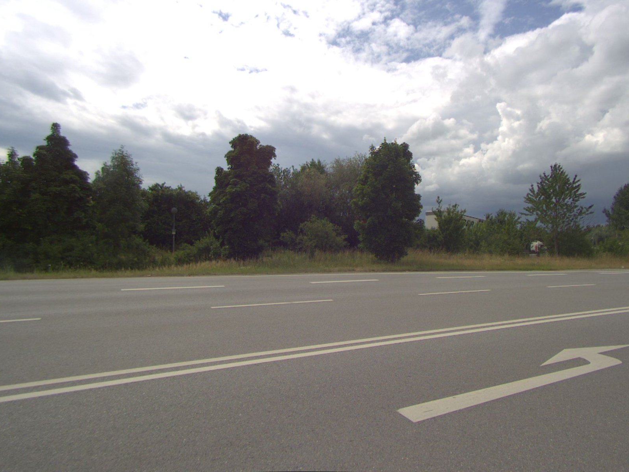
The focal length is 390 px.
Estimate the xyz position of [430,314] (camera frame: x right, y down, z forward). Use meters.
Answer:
(2.28, 1.49, 7.64)

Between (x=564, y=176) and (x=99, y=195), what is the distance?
1598 inches

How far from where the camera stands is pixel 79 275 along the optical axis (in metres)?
14.0

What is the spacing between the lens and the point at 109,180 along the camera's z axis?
24397 mm

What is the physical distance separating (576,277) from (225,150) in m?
20.4

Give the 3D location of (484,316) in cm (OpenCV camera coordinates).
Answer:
(333, 151, 762)

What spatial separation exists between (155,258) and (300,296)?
642 inches

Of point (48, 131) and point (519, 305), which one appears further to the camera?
point (48, 131)

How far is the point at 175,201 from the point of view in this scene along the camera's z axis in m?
32.1

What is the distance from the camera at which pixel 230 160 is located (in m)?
24.8

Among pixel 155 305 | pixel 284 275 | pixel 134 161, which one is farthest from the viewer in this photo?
pixel 134 161

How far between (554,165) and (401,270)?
29804 mm

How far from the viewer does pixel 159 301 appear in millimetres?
8521

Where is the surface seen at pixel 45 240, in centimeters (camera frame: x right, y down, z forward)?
(-1474, 21, 2093)

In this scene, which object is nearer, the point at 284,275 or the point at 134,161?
the point at 284,275

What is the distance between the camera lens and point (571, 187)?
3878cm

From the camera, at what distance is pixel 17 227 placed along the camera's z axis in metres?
22.6

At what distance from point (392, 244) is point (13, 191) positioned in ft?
73.8

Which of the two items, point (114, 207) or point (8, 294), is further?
point (114, 207)

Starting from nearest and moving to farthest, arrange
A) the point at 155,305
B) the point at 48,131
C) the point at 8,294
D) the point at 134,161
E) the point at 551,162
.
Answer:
the point at 155,305 → the point at 8,294 → the point at 48,131 → the point at 134,161 → the point at 551,162

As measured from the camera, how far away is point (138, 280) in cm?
1219

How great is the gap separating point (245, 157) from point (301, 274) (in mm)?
11694

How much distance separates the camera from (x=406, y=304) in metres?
8.70
